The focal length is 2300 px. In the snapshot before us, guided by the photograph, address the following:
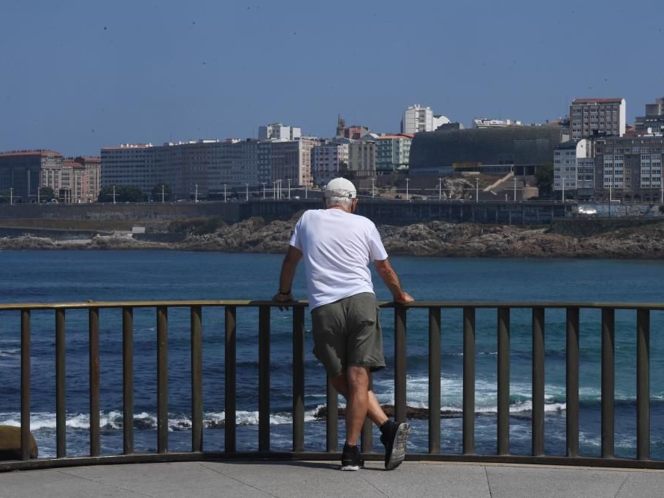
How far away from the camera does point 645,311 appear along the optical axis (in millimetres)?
12389

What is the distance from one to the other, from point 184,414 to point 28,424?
24892mm

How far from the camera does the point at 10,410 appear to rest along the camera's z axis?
36.3 meters

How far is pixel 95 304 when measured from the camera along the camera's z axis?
12.6 meters

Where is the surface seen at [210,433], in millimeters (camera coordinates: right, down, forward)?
(-1711, 2593, 32314)

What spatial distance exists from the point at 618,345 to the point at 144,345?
45.0 feet

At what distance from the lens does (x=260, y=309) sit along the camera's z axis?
43.5 ft

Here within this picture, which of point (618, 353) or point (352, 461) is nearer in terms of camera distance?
point (352, 461)

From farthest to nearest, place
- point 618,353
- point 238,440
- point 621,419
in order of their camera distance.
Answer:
point 618,353 → point 621,419 → point 238,440

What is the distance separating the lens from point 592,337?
77.4 meters

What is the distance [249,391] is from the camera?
42627mm

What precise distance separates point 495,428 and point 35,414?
24.1 ft

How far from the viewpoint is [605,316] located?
1229 cm

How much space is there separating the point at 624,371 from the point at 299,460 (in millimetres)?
38801

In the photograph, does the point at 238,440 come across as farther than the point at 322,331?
Yes

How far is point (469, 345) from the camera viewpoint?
12585 millimetres

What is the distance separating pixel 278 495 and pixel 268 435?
6.74 ft

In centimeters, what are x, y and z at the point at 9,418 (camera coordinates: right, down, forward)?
(-475, 250, 3388)

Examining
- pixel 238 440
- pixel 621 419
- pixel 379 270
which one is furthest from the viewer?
pixel 621 419

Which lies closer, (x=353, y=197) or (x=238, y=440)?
(x=353, y=197)

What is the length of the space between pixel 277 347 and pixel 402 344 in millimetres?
49709

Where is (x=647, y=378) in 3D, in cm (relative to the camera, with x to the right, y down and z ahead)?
(168, 69, 1223)

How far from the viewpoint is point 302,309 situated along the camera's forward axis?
1298 centimetres
